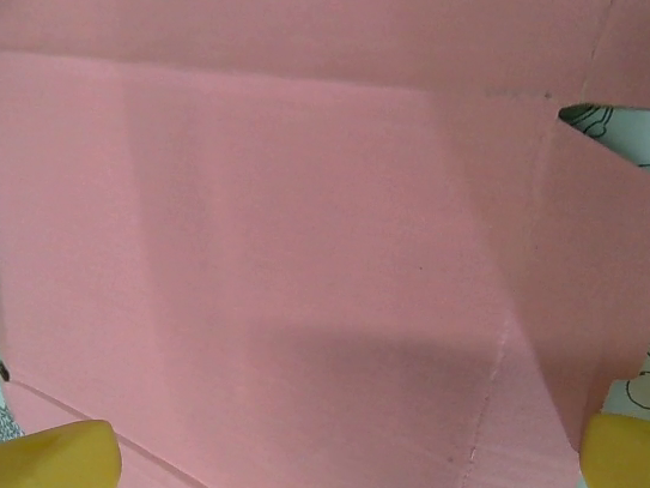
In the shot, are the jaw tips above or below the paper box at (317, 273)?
below

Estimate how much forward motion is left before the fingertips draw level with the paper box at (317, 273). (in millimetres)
around 39mm

